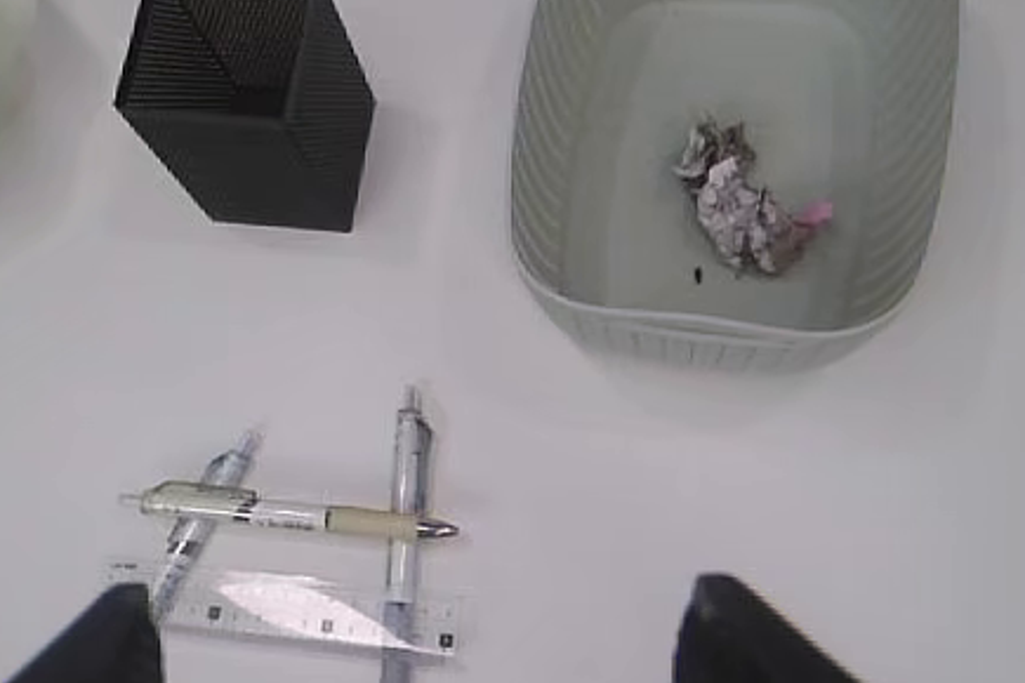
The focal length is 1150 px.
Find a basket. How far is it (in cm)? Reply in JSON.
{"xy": [781, 1], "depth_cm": 53.4}
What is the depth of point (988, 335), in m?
0.48
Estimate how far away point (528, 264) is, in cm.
44.2
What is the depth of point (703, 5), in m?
0.54
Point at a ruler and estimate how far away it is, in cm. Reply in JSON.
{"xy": [309, 613], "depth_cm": 48.9}
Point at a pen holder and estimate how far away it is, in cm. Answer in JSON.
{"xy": [241, 85], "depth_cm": 56.0}
